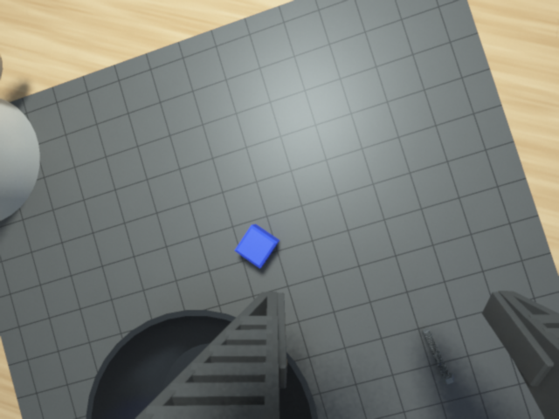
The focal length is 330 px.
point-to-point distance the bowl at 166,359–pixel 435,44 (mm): 246
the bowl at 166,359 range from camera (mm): 199
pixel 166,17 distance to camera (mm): 210
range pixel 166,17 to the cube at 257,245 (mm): 155
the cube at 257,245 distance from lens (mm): 185
